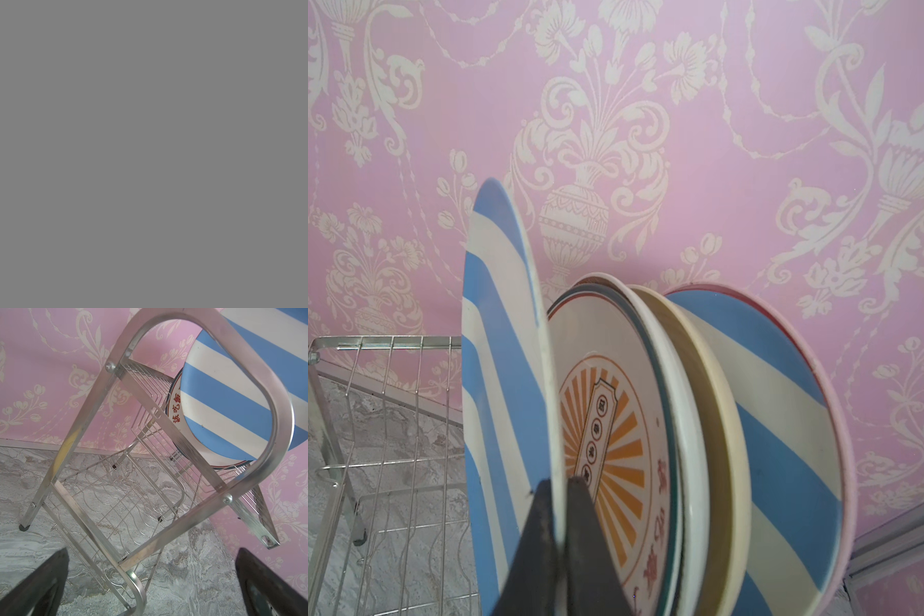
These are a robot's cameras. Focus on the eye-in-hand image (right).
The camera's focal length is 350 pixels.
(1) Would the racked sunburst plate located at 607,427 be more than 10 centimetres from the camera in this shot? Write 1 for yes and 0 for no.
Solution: 1
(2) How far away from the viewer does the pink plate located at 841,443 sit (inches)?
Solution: 6.8 inches
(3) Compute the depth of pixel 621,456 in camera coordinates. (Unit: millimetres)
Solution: 195 millimetres
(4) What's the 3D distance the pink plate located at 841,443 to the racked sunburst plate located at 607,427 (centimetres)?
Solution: 11.0 centimetres
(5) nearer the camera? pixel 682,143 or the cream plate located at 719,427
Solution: The cream plate located at 719,427
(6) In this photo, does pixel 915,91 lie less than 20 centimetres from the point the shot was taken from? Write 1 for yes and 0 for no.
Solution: 0
